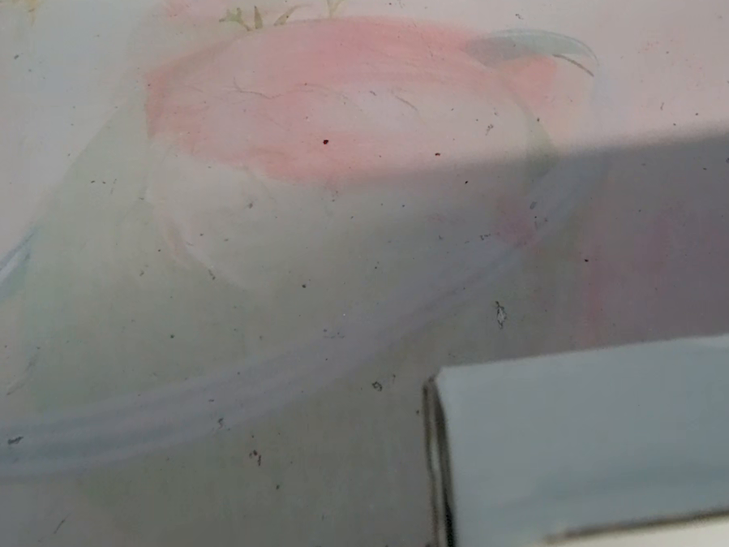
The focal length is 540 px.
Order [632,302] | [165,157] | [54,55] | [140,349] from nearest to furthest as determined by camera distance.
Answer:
[632,302] < [140,349] < [165,157] < [54,55]

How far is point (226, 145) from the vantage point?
226 millimetres

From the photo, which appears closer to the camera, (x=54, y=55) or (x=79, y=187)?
(x=79, y=187)

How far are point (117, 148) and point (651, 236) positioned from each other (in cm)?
20.9

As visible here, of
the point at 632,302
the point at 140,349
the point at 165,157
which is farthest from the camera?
the point at 165,157

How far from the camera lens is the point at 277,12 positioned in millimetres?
245

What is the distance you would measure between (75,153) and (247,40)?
7.9 cm

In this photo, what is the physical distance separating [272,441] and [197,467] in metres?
0.024

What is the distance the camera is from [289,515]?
17.9 cm

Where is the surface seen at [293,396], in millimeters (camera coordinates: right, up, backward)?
(-22, -38, -191)

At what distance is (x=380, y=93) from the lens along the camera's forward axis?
0.224 metres

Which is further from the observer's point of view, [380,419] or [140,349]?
[140,349]

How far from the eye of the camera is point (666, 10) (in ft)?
0.715

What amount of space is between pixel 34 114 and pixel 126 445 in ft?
0.437

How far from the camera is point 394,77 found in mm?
226

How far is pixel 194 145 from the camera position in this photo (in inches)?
8.99

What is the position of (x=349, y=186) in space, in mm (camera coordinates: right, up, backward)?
(-5, 31, -213)

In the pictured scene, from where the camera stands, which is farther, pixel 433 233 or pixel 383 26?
pixel 383 26

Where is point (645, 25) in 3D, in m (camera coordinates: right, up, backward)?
(0.123, 0.101, -0.217)

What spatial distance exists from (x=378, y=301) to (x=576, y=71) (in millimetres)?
123

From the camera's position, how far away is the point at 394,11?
0.237 metres

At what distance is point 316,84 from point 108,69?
0.286ft

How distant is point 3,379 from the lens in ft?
0.684
